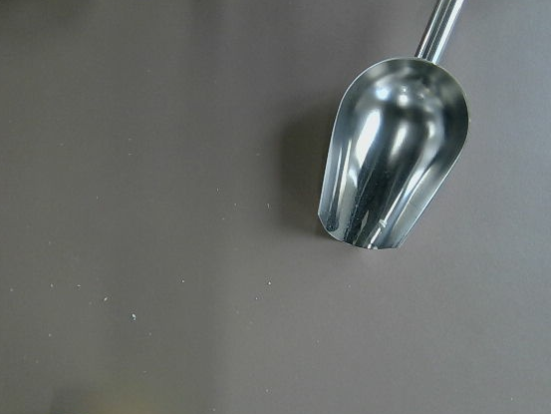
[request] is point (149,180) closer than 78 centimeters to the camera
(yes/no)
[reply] yes
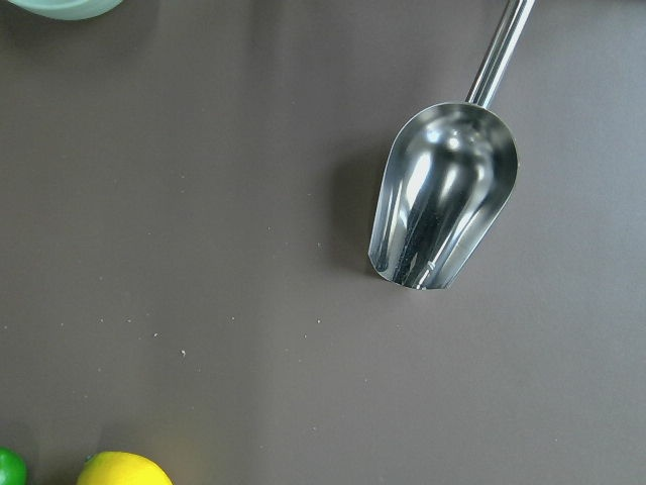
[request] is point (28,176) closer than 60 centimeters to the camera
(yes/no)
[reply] yes
